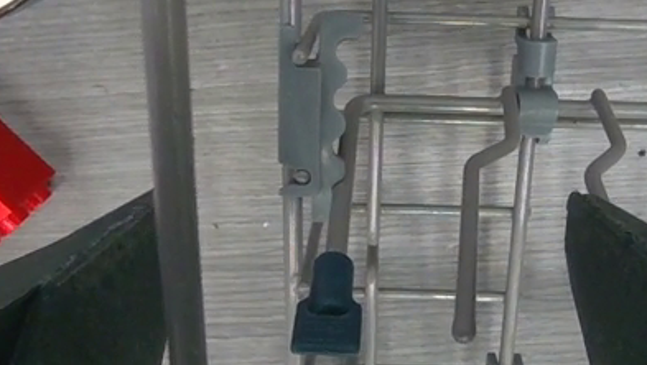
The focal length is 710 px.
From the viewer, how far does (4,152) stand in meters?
0.253

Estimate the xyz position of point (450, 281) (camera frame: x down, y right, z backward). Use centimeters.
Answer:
(3.7, 4.8, -26.7)

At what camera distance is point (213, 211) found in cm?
26.6

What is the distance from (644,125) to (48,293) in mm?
203

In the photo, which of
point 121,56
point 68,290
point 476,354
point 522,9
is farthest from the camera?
point 476,354

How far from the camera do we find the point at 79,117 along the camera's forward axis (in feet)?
0.842

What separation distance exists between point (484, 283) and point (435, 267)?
20mm

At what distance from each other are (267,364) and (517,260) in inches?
4.67

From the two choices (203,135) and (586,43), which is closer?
(586,43)

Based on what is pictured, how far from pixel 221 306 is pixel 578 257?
17.4 cm

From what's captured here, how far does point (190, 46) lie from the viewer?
0.810ft

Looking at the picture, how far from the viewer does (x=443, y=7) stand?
8.86 inches

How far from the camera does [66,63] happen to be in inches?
9.78

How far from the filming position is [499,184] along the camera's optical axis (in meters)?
0.248

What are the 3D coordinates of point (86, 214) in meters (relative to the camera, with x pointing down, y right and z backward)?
(0.011, -0.087, -0.272)

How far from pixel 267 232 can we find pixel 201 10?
0.084 meters

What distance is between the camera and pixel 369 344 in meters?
0.279

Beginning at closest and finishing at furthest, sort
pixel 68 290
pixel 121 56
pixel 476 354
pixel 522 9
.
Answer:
1. pixel 68 290
2. pixel 522 9
3. pixel 121 56
4. pixel 476 354

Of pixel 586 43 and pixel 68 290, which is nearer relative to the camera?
pixel 68 290

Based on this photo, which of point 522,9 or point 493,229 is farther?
point 493,229

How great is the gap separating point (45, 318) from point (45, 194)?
0.179 meters

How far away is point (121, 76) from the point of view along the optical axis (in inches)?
9.78

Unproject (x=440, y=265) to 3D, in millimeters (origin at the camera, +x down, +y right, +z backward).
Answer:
(30, 44, -264)
